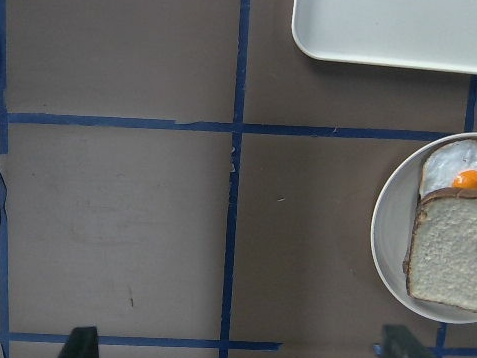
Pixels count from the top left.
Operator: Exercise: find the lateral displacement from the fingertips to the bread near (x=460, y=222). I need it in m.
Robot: Right by 0.234 meters.
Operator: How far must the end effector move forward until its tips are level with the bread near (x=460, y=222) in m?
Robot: 0.282 meters.
